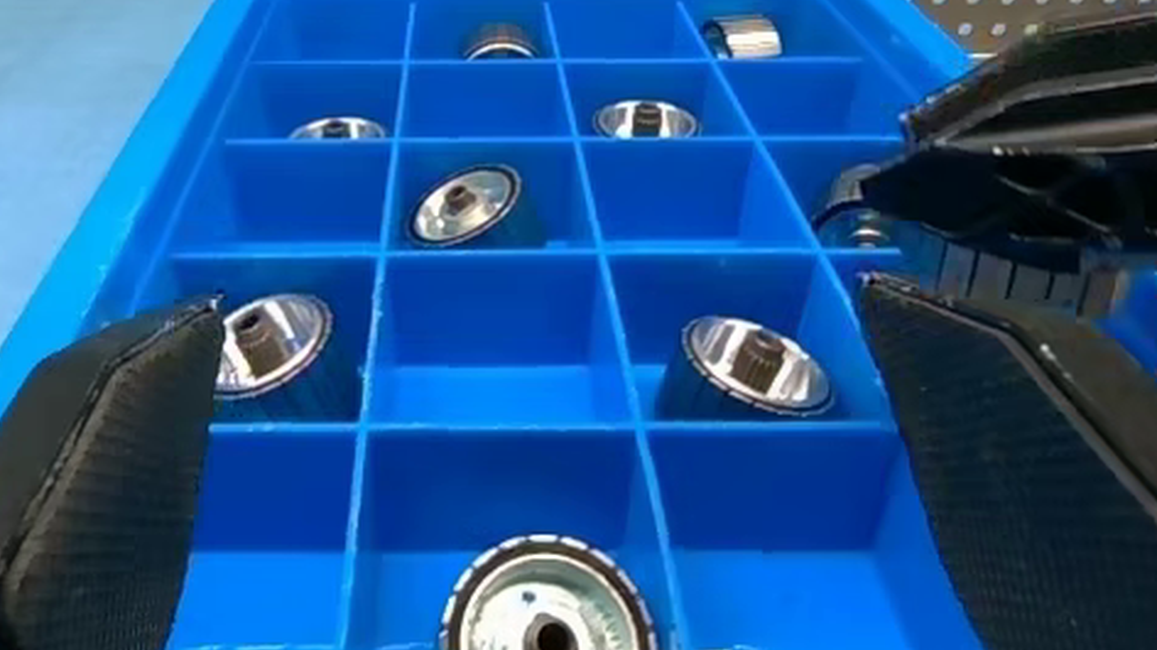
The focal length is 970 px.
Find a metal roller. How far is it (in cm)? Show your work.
Position in the image: (550, 634)
Endpoints: (442, 627), (653, 627)
Size in pixels = 653 - 442 = 211 px
True size ≈ 3.3 cm
Depth = focal length × true size / size in pixels = 970 × 3.3 / 211 = 15.2 cm
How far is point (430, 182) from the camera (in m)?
0.270
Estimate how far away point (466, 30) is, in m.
0.355
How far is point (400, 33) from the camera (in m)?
0.356
